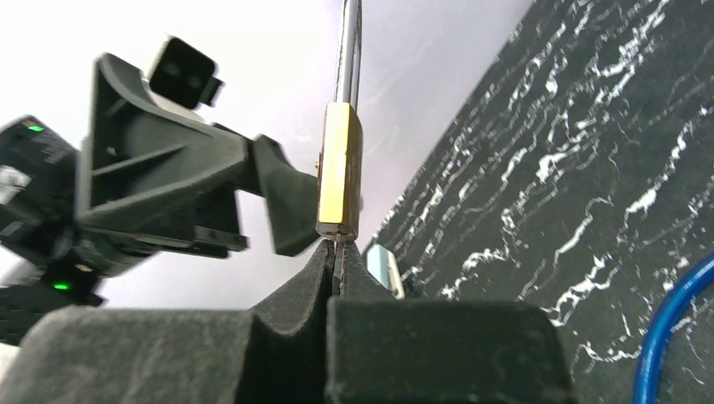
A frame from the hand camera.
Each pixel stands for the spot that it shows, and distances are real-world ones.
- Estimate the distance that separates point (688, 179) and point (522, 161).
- 19.0 centimetres
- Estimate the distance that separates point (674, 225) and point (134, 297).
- 75.2 centimetres
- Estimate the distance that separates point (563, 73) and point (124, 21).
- 63.2 centimetres
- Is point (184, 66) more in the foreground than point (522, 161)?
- yes
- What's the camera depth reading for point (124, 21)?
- 53.2 centimetres
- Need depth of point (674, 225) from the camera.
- 31.2 centimetres
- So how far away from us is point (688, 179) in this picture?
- 32.1 centimetres
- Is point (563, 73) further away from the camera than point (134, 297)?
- no
